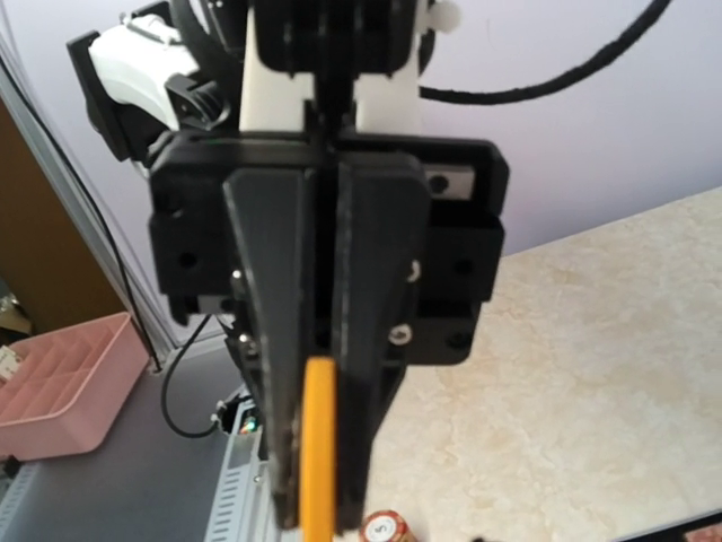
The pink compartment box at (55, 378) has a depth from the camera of 0.86 metres.
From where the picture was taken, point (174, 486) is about 0.63 metres away.
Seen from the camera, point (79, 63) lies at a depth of 0.42 metres.
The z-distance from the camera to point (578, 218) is 0.80 metres.
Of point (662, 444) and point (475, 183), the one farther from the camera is point (662, 444).
